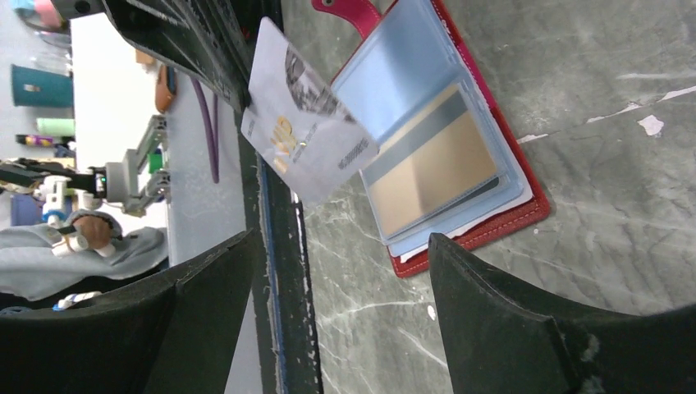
Would a 12 centimeters advance of the TCP along its approach vector fall short of the gold-tan card? No
Is the gold-tan card left or right of the gripper, and by how much? No need to be exact. Right 5 centimeters
